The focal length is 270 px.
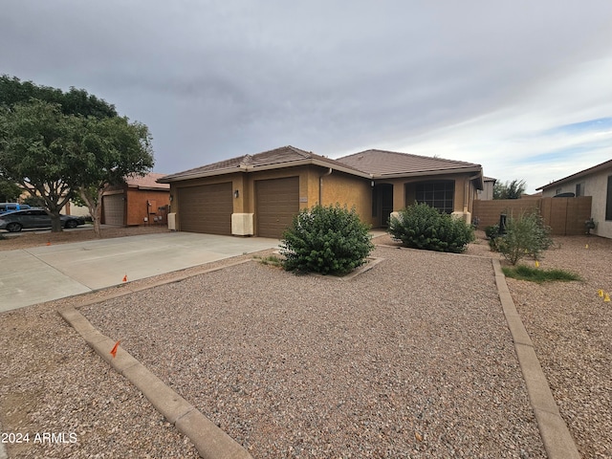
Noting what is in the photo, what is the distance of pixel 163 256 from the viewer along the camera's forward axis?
26.8ft

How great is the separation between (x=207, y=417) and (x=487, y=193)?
34.0 meters

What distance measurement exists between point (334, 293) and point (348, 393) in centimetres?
245

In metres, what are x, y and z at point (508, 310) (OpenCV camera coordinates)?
(2.89, 1.15, 3.86)

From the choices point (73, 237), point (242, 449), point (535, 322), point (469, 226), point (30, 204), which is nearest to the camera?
point (242, 449)

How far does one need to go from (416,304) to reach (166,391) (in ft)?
11.1

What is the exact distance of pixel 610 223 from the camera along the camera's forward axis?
34.6ft

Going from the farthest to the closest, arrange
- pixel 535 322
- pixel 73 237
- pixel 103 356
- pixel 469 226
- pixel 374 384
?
pixel 73 237 > pixel 469 226 > pixel 535 322 > pixel 103 356 > pixel 374 384

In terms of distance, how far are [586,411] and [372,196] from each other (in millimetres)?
14796

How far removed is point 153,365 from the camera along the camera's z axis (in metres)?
2.64

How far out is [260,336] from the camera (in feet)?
10.4

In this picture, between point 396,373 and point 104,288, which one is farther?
point 104,288

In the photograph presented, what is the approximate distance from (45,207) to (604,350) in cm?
2084

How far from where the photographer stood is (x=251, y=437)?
5.89 feet

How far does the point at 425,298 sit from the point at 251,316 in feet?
8.94

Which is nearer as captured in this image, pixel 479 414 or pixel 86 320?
pixel 479 414

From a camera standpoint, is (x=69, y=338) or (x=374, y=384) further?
(x=69, y=338)

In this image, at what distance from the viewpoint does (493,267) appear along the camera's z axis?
645 cm

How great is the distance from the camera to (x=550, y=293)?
15.5ft

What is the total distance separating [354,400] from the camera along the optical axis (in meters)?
2.12

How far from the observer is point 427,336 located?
123 inches

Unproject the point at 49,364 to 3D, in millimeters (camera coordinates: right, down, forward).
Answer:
(-2604, 1372, 2742)

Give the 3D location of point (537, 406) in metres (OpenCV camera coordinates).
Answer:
(1.73, 1.33, 2.02)
